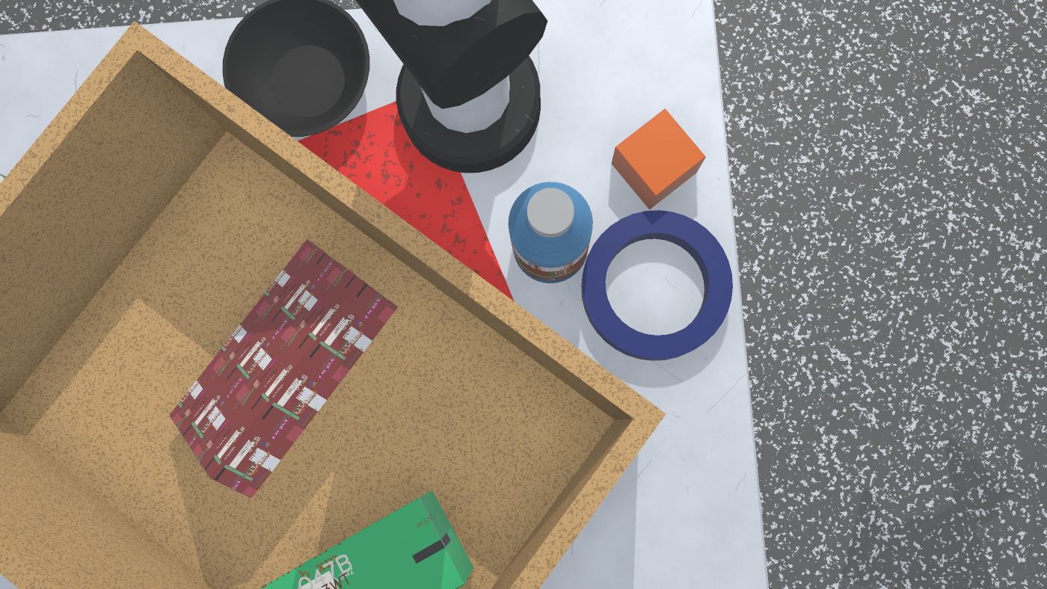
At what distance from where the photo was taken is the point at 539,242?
641mm

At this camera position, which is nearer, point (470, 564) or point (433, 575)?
point (433, 575)

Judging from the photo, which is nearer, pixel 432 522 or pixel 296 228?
pixel 432 522

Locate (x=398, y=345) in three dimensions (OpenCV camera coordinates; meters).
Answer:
(-0.094, 0.039, 0.736)

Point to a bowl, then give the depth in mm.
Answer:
(298, 64), 765 mm

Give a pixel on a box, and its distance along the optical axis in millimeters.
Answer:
[279, 368], 652 millimeters

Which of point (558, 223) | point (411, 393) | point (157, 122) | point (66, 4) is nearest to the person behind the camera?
point (558, 223)

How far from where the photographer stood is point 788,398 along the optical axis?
53.02 inches

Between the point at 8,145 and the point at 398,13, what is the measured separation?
1.326 ft

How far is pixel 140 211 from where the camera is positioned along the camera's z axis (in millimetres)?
726

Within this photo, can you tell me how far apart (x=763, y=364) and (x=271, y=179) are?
0.82 metres

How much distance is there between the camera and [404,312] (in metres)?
0.74

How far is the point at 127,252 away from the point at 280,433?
0.692 feet

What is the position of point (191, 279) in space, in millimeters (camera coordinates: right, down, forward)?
(-254, -11, 747)

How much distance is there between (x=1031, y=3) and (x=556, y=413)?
1112 millimetres

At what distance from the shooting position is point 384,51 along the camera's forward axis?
2.526ft

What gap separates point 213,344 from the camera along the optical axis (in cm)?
74.0

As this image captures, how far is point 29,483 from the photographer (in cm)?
65.8

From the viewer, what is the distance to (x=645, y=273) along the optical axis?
0.74 metres
